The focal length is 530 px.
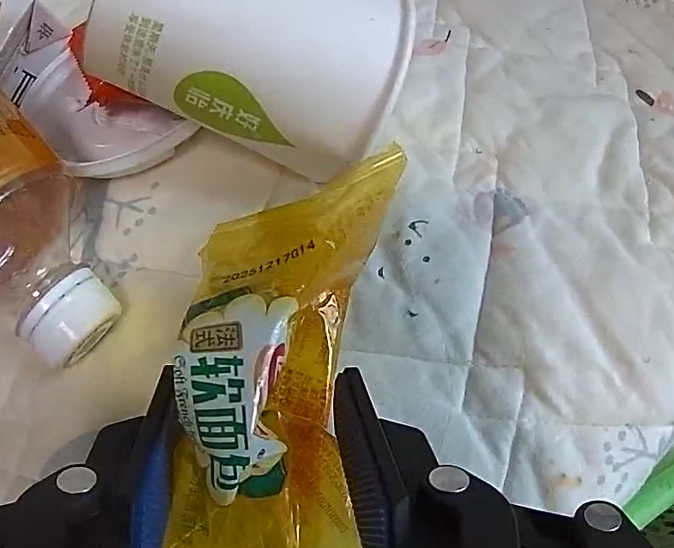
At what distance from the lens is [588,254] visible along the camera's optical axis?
0.522 feet

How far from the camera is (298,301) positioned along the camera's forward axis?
11.9 cm

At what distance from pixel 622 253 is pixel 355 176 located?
0.095 metres

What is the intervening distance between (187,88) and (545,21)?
0.582 ft

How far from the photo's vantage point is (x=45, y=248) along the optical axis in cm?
16.0

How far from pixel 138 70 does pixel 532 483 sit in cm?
15.4

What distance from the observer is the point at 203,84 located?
12.7 cm

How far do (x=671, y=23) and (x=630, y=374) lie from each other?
0.192 metres

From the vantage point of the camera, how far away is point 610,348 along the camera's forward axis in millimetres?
145

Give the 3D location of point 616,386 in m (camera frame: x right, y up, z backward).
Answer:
(0.084, -0.034, -0.140)

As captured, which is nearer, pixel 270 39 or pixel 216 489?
pixel 216 489

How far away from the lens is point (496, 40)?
20.9 centimetres

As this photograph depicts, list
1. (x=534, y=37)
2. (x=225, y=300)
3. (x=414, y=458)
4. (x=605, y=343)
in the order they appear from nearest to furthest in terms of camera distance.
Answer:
(x=414, y=458) → (x=225, y=300) → (x=605, y=343) → (x=534, y=37)

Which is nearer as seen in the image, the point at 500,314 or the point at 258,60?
the point at 258,60

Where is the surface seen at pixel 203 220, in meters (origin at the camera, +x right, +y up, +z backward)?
(-0.045, 0.018, -0.174)

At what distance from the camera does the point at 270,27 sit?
0.402 feet

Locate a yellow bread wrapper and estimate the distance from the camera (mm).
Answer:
[266,352], 106 mm

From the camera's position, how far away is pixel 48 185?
0.139m

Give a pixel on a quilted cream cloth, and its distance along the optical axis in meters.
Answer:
(601, 179), 0.172 meters

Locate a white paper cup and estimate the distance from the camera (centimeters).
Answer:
(258, 43), 12.3 centimeters
